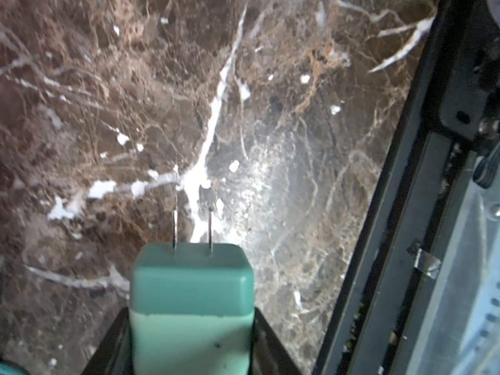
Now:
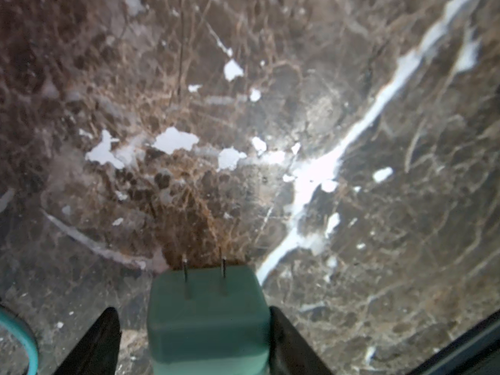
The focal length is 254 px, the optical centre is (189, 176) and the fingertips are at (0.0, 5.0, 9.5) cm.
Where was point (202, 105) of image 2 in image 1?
[111, 163]
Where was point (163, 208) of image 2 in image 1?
[107, 235]
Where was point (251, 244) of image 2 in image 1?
[174, 239]
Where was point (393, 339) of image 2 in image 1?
[307, 279]
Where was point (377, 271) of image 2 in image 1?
[266, 229]
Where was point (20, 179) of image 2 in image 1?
[7, 247]
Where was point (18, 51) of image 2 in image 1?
out of view
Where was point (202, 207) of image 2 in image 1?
[132, 225]
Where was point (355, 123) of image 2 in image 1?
[203, 143]
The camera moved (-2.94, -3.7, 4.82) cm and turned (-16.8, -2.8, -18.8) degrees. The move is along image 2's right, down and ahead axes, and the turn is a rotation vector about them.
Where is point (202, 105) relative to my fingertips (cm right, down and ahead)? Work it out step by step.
In image 1: (111, 163)
Lens distortion: small
With the camera's turn undone = (111, 163) rotated by (16.8, 2.8, 18.8) degrees = (140, 62)
Shift in x = 140 - 202 = -62 px
Pixels from centre = 140 - 189 = -49 px
Depth = (focal length * move right - pixels from centre * move ahead) / shift = (254 * (-2.94) - (-49) * 4.82) / (-62) = (-746.76 - (-236.18)) / (-62) = -510.58 / (-62) = 8.2 cm
Right of the camera = (x - centre x) * depth / focal length = (202 - 189) * 8.2 / 254 = 0.4 cm
Down from the camera = (y - centre y) * depth / focal length = (105 - 176) * 8.2 / 254 = -2.3 cm
From the fingertips = (right, down, depth) - fingertips = (0.4, -2.3, 8.2) - (0.0, 5.0, 9.5) = (0.4, -7.3, -1.3) cm
Would closing now pinch that exact spot? no
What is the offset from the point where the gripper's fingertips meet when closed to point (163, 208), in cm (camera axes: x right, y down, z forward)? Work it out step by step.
In image 1: (107, 235)
Lens distortion: small
With the camera's turn undone = (107, 235) rotated by (16.8, 2.8, 18.8) degrees = (119, 134)
Shift in y = 134 - 208 = -74 px
Pixels from centre = 134 - 176 = -42 px
Depth = (focal length * move down - pixels from centre * move ahead) / shift = (254 * (-3.7) - (-42) * 4.82) / (-74) = (-939.8 - (-202.44)) / (-74) = -737.36 / (-74) = 10.0 cm
Right of the camera = (x - centre x) * depth / focal length = (163 - 189) * 10.0 / 254 = -1.0 cm
Down from the camera = (y - centre y) * depth / focal length = (208 - 176) * 10.0 / 254 = 1.3 cm
From the fingertips = (right, down, depth) - fingertips = (-1.0, 1.3, 10.0) - (0.0, 5.0, 9.5) = (-1.0, -3.7, 0.5) cm
Would closing now pinch that exact spot? no
